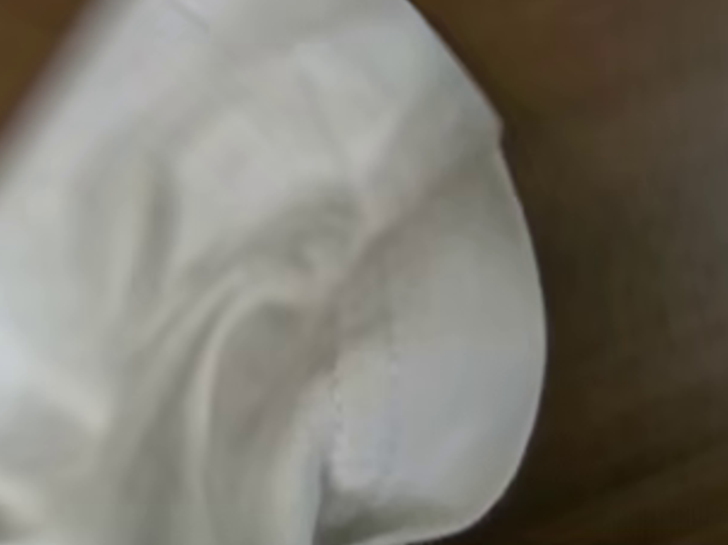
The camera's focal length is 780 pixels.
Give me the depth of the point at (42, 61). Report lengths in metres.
0.120 metres

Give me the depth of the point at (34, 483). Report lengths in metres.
0.117 metres

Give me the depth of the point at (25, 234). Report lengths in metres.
0.118 metres

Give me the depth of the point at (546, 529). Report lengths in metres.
0.132 metres

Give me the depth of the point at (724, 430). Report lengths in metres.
0.140 metres

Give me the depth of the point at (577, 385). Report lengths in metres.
0.136 metres

